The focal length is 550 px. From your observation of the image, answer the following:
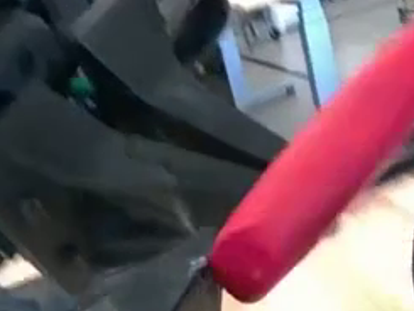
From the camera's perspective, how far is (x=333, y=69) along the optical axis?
7.014ft

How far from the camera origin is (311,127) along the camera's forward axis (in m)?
0.091

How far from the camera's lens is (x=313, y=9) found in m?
2.037

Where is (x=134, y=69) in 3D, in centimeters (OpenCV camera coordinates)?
(-1.8, -2.2, 14.7)

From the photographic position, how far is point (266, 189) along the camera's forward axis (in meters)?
0.086

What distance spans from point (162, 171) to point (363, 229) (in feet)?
1.368

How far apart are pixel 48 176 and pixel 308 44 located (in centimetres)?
204.3

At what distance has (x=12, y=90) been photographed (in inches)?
5.73

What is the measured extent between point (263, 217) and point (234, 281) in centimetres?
1.2

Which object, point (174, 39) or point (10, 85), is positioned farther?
point (174, 39)

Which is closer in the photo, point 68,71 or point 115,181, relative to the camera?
point 115,181

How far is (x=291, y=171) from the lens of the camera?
0.281 feet

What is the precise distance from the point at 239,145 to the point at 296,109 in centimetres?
304.5

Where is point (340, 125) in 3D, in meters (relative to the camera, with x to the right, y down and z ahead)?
(0.022, -0.005, 0.087)

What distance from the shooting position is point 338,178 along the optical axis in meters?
0.084

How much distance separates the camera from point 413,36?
99 mm

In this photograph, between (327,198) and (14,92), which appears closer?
(327,198)
